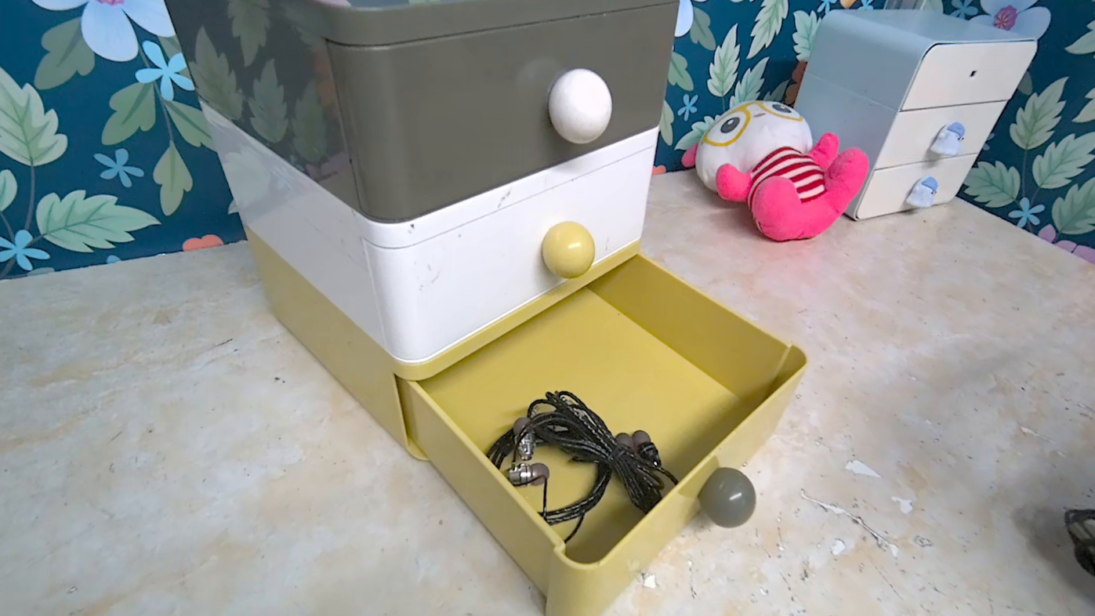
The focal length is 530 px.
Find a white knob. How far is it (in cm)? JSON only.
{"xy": [580, 105], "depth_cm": 22.9}
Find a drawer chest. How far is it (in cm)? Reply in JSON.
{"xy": [914, 76], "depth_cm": 48.3}
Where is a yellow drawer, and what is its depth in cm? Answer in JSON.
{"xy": [668, 364], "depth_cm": 38.1}
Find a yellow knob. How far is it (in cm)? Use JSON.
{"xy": [569, 242], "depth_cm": 27.7}
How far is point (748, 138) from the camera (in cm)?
54.3
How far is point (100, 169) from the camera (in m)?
0.43
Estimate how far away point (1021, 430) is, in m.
0.37
